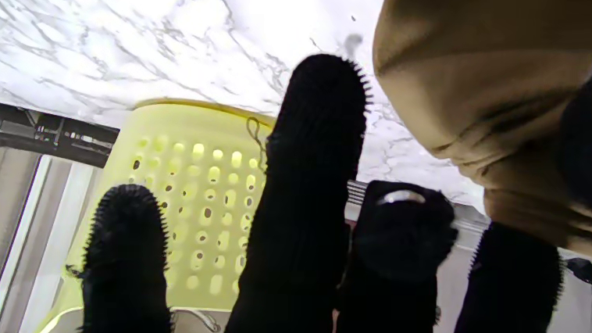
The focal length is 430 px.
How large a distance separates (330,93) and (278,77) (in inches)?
8.92

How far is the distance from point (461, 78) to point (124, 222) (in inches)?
4.02

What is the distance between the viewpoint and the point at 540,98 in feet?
0.36

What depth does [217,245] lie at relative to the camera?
1.188 feet

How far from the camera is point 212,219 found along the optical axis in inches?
14.43

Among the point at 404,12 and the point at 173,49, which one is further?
the point at 173,49

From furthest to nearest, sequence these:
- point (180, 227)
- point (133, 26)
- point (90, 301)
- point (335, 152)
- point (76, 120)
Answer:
point (76, 120), point (180, 227), point (133, 26), point (90, 301), point (335, 152)

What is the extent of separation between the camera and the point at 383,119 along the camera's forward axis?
35.8 centimetres

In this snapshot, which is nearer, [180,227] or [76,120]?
[180,227]

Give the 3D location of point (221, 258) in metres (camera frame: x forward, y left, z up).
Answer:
(0.362, 0.059, -0.075)

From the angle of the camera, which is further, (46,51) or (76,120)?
(76,120)

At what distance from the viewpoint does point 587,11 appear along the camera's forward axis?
10.6 centimetres

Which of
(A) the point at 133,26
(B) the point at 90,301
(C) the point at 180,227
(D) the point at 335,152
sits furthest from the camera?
(C) the point at 180,227

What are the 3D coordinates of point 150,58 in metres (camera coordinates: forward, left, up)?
(0.318, 0.101, 0.077)

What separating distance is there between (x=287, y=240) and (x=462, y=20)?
8.3 centimetres

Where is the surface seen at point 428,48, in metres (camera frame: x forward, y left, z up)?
(0.126, -0.041, 0.036)

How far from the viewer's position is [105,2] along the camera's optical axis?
25.2cm

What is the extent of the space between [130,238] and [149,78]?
262mm

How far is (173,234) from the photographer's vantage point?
0.36 meters

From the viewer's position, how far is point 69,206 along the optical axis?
1.765 feet

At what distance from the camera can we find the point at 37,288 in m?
0.51

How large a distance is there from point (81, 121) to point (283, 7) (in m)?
0.39

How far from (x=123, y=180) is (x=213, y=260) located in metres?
0.10
